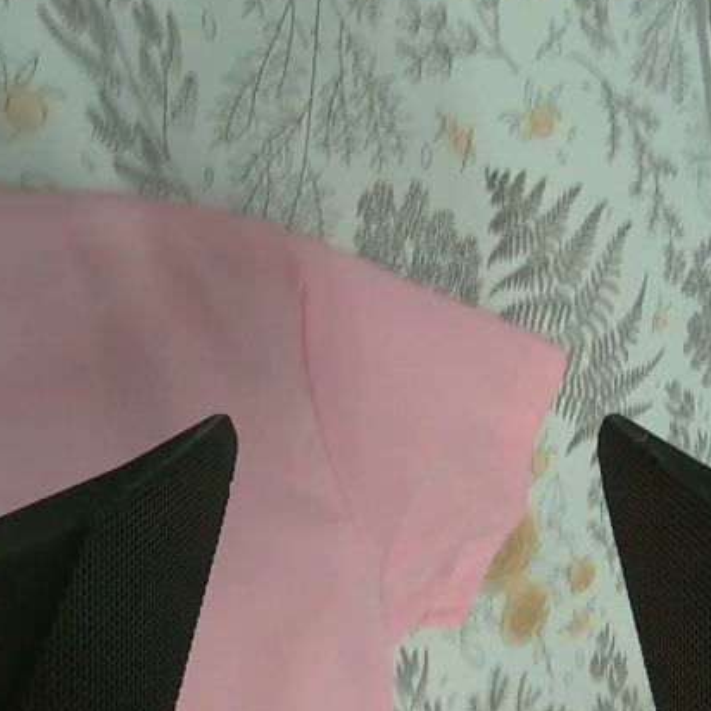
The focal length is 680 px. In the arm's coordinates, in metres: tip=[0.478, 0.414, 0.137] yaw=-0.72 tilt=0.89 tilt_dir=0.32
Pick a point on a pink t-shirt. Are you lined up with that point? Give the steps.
Pink t-shirt: pixel (59, 332)
Spot straight below the gripper: (258, 359)
Error right in the picture ≈ -0.062 m
Error up in the picture ≈ 0.013 m
Picture right, in the arm's axes = (cos(yaw), sin(yaw)) = (cos(-0.72), sin(-0.72)) = (0.752, -0.659)
Picture up, in the arm's axes = (-sin(yaw), cos(yaw)) = (0.659, 0.752)
Move = error right × picture right + error up × picture up = -0.062 × (0.752, -0.659) + 0.013 × (0.659, 0.752) = (-0.038, 0.051) m
Goal = tip + move = (0.478, 0.414) + (-0.038, 0.051) = (0.440, 0.465) m
Length of the move = √((-0.038)² + 0.051²) = 0.064 m
Lined up (within 0.02 m)? 0.064 ≥ 0.02, so no
